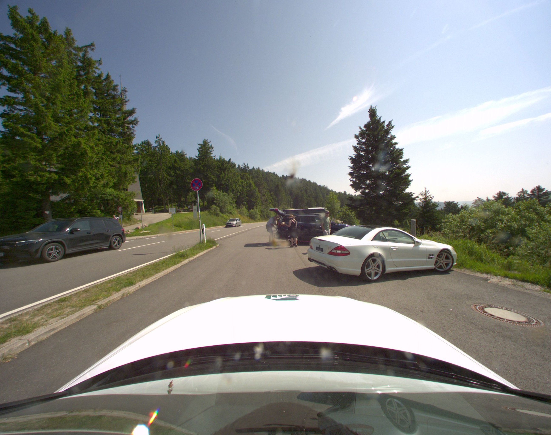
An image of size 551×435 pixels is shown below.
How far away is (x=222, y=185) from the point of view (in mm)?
61083

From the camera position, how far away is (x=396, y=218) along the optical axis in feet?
55.4

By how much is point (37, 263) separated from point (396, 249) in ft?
38.5

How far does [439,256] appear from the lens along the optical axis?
232 inches

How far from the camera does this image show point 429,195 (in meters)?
26.3

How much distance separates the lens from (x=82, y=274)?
18.8 feet

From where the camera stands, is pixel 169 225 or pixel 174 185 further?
pixel 174 185

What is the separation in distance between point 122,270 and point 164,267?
114cm

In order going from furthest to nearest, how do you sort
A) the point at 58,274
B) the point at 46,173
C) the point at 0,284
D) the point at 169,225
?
the point at 169,225 > the point at 46,173 > the point at 58,274 > the point at 0,284

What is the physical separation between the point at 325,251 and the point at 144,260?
21.4ft

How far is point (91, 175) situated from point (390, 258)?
24.3m

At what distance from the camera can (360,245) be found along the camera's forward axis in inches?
194

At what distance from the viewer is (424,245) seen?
562 centimetres

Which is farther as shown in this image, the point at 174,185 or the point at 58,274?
the point at 174,185

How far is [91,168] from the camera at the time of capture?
727 inches

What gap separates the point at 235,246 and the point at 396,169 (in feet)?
50.7

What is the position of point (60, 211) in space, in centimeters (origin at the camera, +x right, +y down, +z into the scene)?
(-2225, -50, 2095)

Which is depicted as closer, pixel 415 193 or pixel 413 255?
pixel 413 255

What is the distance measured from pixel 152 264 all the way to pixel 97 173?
70.3ft

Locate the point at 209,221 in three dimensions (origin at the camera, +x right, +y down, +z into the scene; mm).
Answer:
(-13336, 986, 39060)

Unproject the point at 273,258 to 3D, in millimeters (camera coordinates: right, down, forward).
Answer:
(-228, 1532, 7609)

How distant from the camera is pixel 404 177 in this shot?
17.2m

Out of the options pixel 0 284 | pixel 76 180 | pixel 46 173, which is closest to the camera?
pixel 0 284
